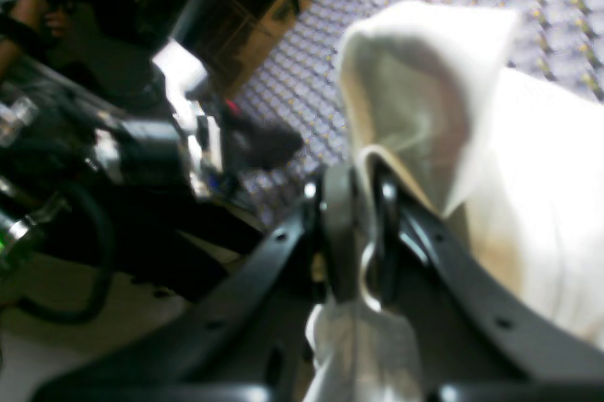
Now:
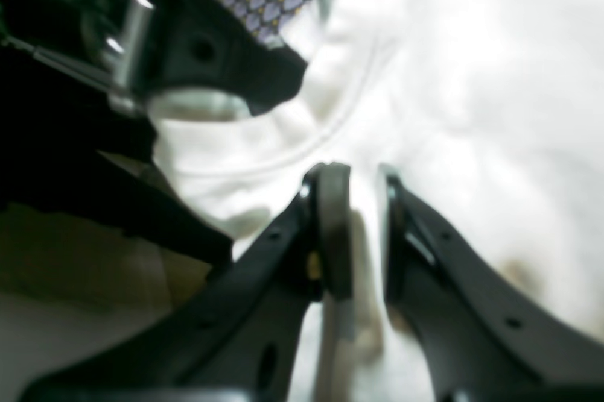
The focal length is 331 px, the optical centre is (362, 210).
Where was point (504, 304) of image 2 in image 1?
on the gripper
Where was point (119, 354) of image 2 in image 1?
on the gripper
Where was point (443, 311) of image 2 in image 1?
on the gripper
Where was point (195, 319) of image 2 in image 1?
on the gripper
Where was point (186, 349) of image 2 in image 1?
on the gripper
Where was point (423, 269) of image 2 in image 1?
on the gripper
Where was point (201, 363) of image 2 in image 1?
on the gripper
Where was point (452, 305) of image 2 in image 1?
on the gripper
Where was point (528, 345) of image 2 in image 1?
on the gripper
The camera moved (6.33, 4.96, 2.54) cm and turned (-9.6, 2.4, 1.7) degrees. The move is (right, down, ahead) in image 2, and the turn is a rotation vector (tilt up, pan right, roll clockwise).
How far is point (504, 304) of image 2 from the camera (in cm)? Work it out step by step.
Match in image 1: it moves with the camera, so can't triangulate
Estimated depth: about 6.3 cm
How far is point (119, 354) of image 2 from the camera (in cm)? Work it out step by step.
Match in image 1: it moves with the camera, so can't triangulate
Estimated depth: about 5.1 cm
